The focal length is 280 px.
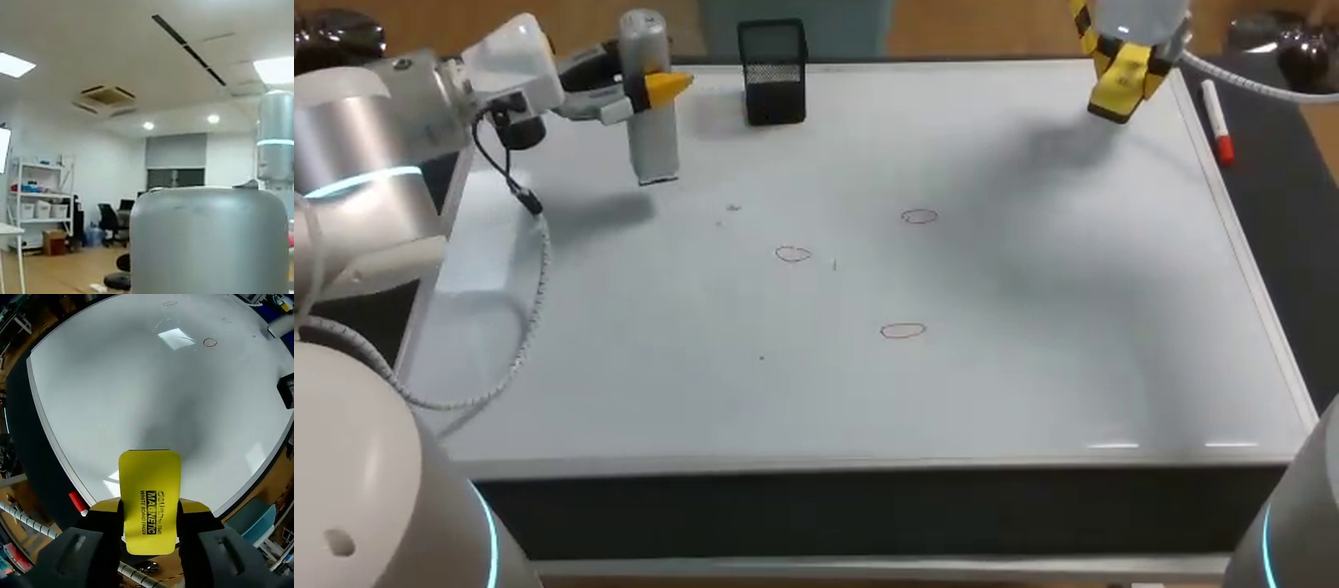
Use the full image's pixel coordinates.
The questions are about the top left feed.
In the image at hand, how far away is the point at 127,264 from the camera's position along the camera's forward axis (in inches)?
65.06

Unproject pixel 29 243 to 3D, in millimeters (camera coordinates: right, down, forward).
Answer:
(-2039, 1488, 4196)

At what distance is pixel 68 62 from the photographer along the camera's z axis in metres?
3.415

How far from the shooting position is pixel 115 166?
6118 mm

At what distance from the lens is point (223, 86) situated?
374.8 cm

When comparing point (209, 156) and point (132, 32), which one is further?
point (209, 156)

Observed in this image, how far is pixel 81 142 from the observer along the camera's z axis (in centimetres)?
554.8

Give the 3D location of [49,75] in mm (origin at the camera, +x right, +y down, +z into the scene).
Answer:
(-1446, -1037, 3801)

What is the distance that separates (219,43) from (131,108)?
243.2 centimetres

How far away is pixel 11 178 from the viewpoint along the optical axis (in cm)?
441.4

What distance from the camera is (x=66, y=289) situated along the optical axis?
2.612m

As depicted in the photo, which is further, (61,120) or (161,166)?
(161,166)

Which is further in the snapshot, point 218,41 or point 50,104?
point 50,104

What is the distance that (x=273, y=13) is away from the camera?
2.126 meters

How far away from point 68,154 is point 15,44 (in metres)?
2.738

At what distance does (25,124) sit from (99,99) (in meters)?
1.437

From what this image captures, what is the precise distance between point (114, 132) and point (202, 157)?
201.1cm
